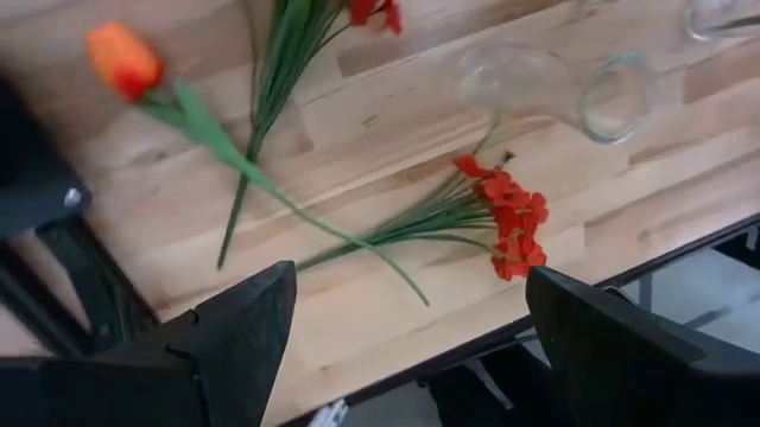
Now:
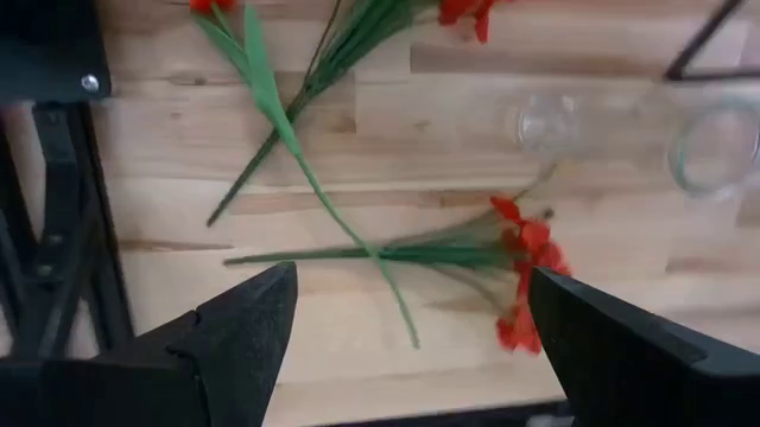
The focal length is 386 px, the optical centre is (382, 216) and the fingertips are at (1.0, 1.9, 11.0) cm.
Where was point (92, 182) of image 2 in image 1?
[109, 272]
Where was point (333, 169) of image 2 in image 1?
[306, 186]
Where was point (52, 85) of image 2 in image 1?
[43, 210]
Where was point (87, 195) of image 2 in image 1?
[111, 284]
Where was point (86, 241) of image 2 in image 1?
[126, 318]
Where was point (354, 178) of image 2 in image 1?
[327, 186]
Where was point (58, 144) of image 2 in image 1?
[70, 254]
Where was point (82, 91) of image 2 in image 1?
[67, 208]
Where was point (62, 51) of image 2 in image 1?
[37, 180]
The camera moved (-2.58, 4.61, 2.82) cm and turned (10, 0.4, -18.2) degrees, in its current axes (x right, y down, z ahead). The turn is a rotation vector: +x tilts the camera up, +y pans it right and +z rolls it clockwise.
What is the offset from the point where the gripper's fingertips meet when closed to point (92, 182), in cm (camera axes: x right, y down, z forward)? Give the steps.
Match in image 1: (109, 272)
Lens distortion: small
With the camera's turn undone = (109, 272) rotated by (-10, -0.4, 18.2) degrees = (84, 250)
Shift in y = 250 - 182 = 68 px
Pixels from centre = 250 - 216 = 34 px
Depth = (focal length * move down - pixels from centre * move ahead) / shift = (386 * 4.61 - 34 * 2.82) / 68 = (1779.46 - 95.88) / 68 = 1683.58 / 68 = 24.8 cm
Right of the camera ≈ -18.9 cm
Down from the camera ≈ -2.3 cm
Offset = (right, down, depth) - fingertips = (-18.9, -2.3, 24.8) - (1.0, 1.9, 11.0) = (-19.9, -4.2, 13.8) cm
Is that point where the fingertips would close? no
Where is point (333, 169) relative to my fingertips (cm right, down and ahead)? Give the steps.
Match in image 1: (306, 186)
Lens distortion: small
With the camera's turn undone = (306, 186) rotated by (-10, -0.4, 18.2) degrees = (306, 230)
Shift in y = 230 - 169 = 61 px
Pixels from centre = 230 - 216 = 14 px
Depth = (focal length * move down - pixels from centre * move ahead) / shift = (386 * 4.61 - 14 * 2.82) / 61 = (1779.46 - 39.48) / 61 = 1739.98 / 61 = 28.5 cm
Right of the camera = (x - centre x) * depth / focal length = (333 - 382) * 28.5 / 386 = -3.6 cm
Down from the camera = (y - centre y) * depth / focal length = (169 - 216) * 28.5 / 386 = -3.5 cm
Offset = (right, down, depth) - fingertips = (-3.6, -3.5, 28.5) - (1.0, 1.9, 11.0) = (-4.6, -5.4, 17.5) cm
Is that point where the fingertips would close? no
